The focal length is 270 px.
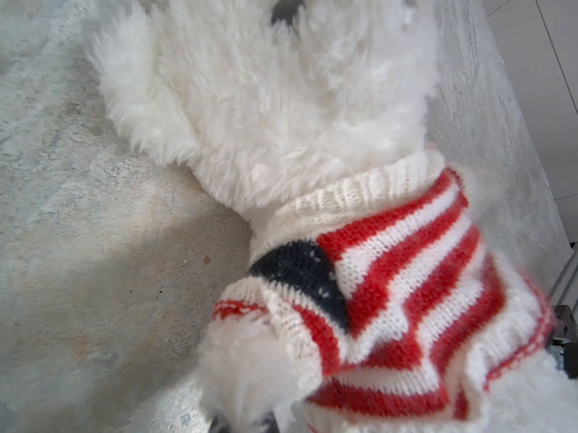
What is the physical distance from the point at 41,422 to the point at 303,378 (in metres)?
0.10

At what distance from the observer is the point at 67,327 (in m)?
0.10

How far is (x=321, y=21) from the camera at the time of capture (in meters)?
0.10

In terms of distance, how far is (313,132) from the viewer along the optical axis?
0.351 feet

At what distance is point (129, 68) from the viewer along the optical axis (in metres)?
0.11

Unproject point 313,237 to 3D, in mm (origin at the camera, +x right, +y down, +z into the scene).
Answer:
(8, 7, 97)

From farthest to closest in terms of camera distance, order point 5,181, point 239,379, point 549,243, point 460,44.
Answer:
point 549,243 → point 460,44 → point 5,181 → point 239,379

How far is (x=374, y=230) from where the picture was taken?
100 millimetres

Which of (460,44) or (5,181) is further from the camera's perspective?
(460,44)

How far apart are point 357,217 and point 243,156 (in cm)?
5.0

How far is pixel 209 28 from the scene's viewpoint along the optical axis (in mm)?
106

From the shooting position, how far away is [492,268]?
0.13 meters

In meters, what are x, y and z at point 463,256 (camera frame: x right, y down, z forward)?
(0.066, 0.016, 0.118)

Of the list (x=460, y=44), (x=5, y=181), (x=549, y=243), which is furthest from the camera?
(x=549, y=243)

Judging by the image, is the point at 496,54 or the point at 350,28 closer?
the point at 350,28

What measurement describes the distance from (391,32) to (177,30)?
0.257 ft

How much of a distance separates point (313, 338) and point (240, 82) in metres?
0.09

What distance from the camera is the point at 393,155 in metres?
0.11

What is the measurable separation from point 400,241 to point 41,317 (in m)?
0.14

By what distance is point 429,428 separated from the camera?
3.44 inches

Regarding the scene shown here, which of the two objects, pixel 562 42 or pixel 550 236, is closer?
pixel 550 236

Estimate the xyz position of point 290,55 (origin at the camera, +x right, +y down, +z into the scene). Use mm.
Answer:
(-1, -54, 104)
